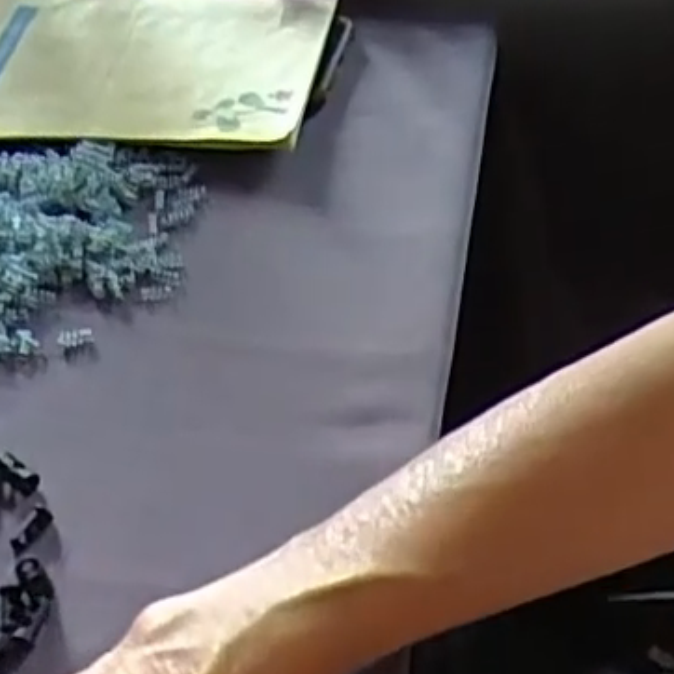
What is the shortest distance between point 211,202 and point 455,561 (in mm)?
253

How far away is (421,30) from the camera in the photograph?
605 millimetres

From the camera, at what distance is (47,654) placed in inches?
14.22

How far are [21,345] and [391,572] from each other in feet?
0.714

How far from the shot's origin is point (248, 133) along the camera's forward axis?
53.5cm

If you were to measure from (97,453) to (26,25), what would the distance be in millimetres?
303

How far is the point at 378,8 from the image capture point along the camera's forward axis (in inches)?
24.55

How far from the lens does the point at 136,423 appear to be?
0.433m

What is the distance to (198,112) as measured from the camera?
54.7cm

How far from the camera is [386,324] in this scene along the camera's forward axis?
18.11 inches

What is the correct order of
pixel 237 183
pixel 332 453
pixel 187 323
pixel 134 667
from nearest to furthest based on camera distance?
pixel 134 667, pixel 332 453, pixel 187 323, pixel 237 183

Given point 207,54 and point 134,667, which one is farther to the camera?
point 207,54

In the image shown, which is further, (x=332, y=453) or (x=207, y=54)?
(x=207, y=54)

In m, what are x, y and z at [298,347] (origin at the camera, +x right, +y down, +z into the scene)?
(-0.016, 0.004, 0.451)

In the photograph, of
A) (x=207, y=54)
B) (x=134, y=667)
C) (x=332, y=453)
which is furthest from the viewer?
(x=207, y=54)

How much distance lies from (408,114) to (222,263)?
0.137 m

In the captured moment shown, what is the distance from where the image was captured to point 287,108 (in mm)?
541

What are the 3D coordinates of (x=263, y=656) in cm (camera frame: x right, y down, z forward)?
(-2.0, 8.7, 30.3)

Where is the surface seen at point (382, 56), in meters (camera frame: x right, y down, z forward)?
(0.025, -0.153, 0.593)

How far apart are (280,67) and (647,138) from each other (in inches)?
8.50

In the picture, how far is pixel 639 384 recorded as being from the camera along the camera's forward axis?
1.094 feet

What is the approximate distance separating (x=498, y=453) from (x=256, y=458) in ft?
0.392

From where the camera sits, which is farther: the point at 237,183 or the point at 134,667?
the point at 237,183
